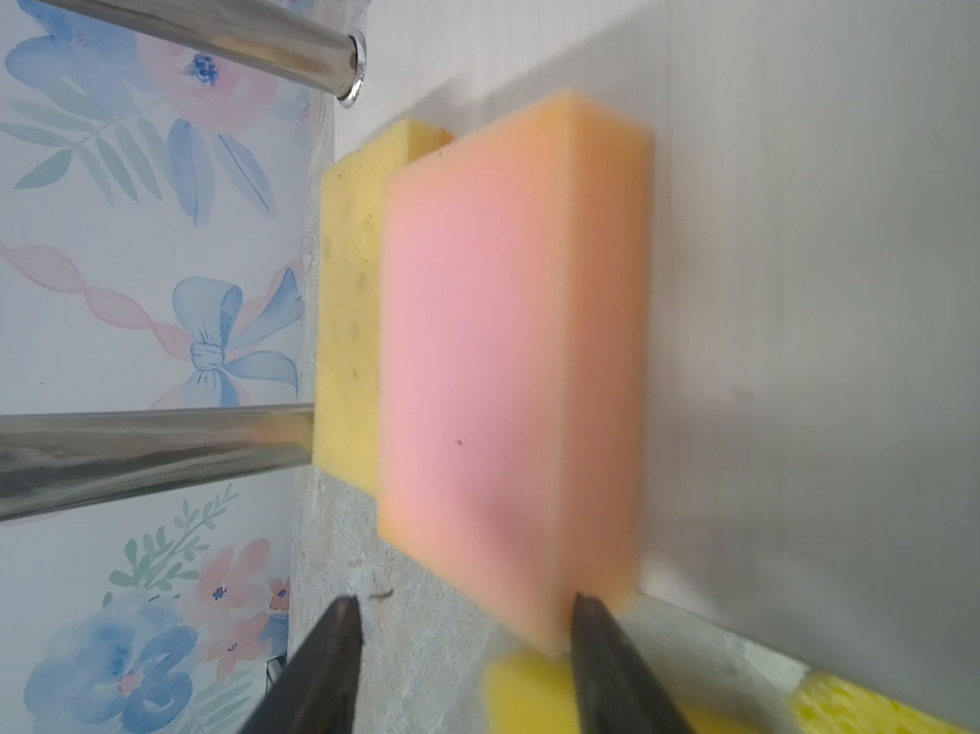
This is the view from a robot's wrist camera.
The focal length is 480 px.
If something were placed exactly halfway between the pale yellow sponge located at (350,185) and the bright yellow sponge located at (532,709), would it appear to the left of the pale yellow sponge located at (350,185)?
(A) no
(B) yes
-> A
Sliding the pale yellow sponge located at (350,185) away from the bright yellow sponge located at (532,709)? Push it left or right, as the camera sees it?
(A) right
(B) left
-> B
